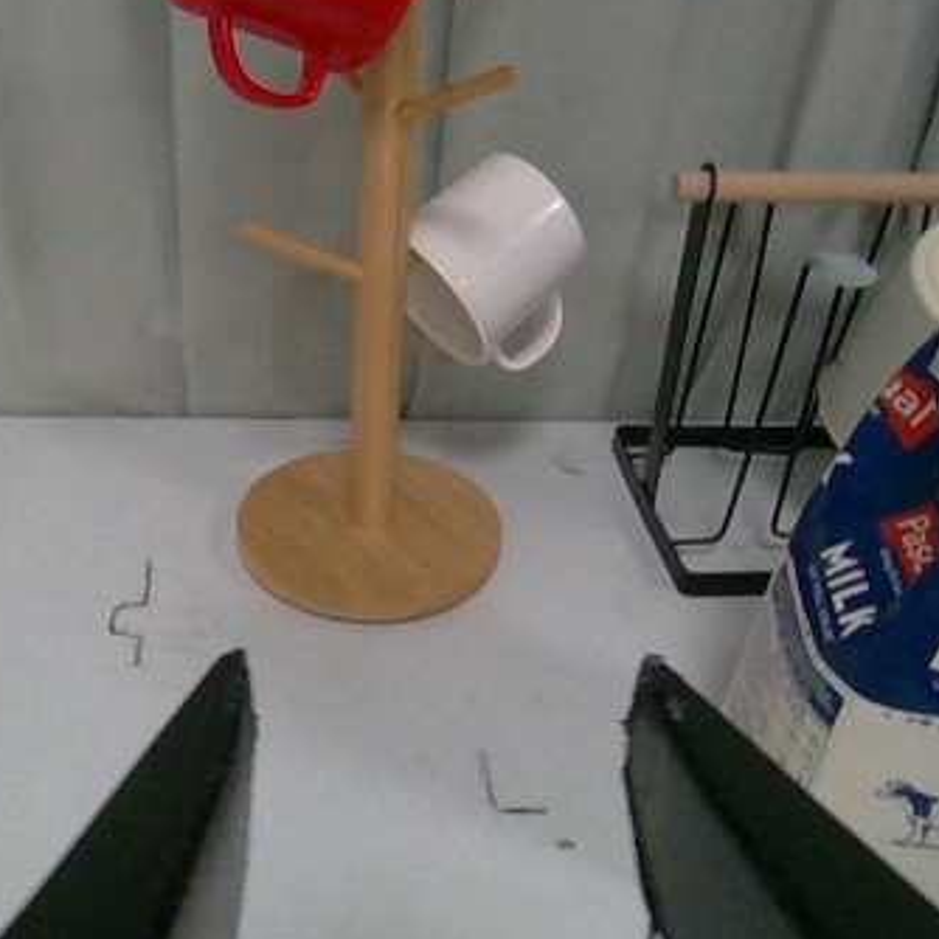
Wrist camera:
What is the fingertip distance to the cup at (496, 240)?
It's 383 millimetres.

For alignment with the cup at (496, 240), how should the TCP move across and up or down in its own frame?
The gripper should go 66 millimetres right and 96 millimetres down.

